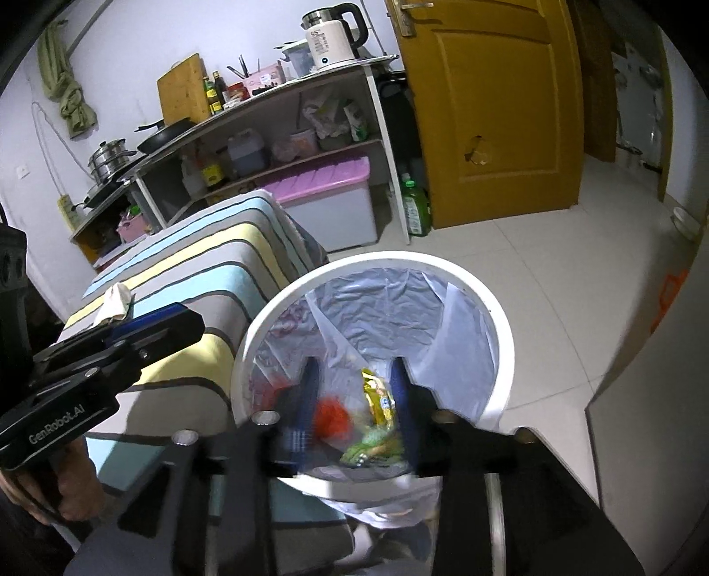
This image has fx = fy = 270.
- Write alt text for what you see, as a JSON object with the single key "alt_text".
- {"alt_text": "A gripper held over a lined waste bin with a few colourful items inside, beside a striped cloth and kitchen shelves."}
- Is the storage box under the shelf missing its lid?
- No, the storage box has a pinkish-purple lid on it.
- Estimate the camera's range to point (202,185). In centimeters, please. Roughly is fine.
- About 115 cm
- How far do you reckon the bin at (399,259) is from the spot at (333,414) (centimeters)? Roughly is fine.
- About 17 cm
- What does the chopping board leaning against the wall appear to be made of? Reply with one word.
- Wood
